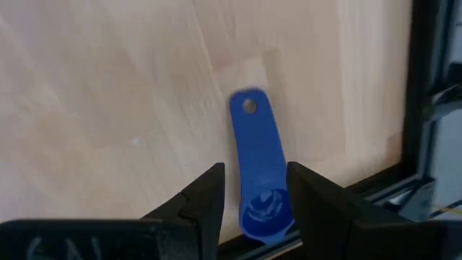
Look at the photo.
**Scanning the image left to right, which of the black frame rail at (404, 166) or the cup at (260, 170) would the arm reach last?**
the black frame rail

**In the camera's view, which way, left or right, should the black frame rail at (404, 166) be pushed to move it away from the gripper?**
right

